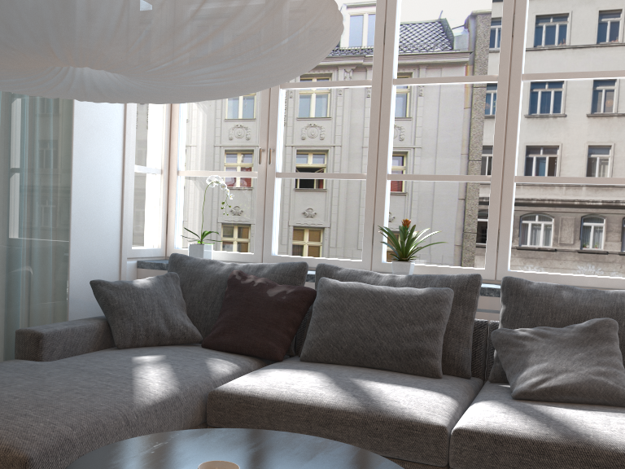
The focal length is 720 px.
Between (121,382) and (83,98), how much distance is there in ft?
3.51

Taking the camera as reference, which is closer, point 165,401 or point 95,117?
point 165,401

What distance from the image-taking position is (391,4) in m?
4.13

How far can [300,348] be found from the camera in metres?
3.55

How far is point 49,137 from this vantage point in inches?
141

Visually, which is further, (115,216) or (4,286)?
(115,216)

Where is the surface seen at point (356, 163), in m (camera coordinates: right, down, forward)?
(3.75, -6.04, 62.25)

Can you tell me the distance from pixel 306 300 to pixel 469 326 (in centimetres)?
77

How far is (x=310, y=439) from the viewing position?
2.00 meters

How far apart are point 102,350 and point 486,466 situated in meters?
1.87

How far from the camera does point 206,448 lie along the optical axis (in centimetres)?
186

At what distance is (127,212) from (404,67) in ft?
192

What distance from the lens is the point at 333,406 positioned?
2.66m

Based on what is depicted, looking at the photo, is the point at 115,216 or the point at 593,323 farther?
the point at 115,216

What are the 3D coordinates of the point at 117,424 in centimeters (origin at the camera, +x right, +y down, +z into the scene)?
(-64, 62, 230)

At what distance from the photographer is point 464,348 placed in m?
3.28

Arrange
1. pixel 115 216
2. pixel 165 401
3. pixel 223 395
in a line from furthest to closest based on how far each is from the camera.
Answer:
pixel 115 216 → pixel 223 395 → pixel 165 401

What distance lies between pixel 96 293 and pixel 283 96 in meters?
37.4

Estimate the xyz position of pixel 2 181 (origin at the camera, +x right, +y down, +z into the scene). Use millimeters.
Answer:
(-1443, -249, 3291)

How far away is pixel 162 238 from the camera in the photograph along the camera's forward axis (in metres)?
4.59

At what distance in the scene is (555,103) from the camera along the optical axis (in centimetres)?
5625

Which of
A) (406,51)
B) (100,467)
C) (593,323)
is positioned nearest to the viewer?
(100,467)

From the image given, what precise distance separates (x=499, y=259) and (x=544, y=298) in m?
0.70
